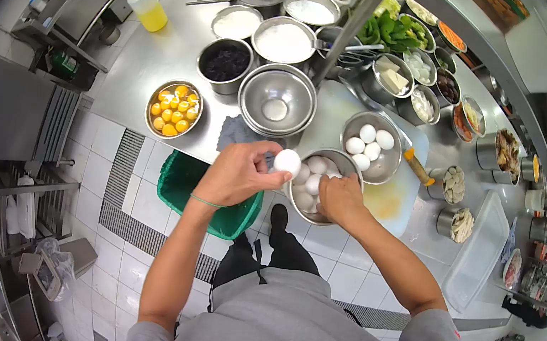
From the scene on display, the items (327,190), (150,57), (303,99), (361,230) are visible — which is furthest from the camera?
(150,57)

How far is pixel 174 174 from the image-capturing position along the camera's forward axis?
0.84 metres

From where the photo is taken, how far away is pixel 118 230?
4.332 ft

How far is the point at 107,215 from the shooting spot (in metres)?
1.31

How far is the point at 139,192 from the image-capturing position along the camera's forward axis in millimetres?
1325

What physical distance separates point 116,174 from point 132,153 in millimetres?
217

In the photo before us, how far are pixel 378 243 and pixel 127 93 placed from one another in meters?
0.77

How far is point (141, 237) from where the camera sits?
4.499ft

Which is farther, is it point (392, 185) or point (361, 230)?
point (392, 185)

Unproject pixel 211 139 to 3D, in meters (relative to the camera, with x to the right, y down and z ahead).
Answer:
(-0.163, -0.084, 0.559)

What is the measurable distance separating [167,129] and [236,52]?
26.3cm

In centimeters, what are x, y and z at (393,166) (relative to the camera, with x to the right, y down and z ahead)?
(30.5, -1.5, 49.9)

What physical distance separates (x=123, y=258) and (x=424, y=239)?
1.92 meters

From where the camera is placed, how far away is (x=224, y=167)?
0.28 metres

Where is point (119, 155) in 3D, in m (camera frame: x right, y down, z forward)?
(-1.162, -0.142, 1.356)

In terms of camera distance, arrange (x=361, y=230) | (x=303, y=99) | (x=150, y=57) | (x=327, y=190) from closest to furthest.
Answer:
(x=361, y=230), (x=327, y=190), (x=303, y=99), (x=150, y=57)

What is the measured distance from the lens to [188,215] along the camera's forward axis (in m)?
0.27

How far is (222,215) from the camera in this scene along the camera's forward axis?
904mm

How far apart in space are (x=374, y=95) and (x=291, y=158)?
1.393 feet

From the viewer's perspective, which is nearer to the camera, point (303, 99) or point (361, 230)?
point (361, 230)

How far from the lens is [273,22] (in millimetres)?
485

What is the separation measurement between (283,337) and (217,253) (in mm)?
1339
